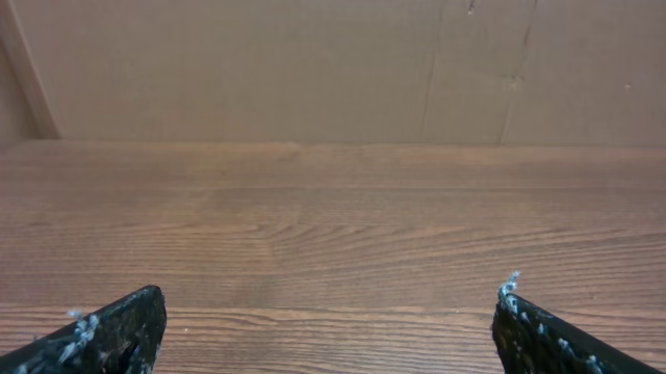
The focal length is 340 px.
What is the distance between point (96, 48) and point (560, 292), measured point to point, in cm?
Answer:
I get 73.0 cm.
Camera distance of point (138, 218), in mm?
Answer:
Point (138, 218) sits about 413 mm away.
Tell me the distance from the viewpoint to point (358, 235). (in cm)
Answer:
About 38.9 cm from the camera.
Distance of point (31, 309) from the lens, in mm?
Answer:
295 mm from the camera.
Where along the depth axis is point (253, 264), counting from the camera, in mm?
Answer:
Approximately 347 mm.
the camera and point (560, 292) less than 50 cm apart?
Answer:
yes
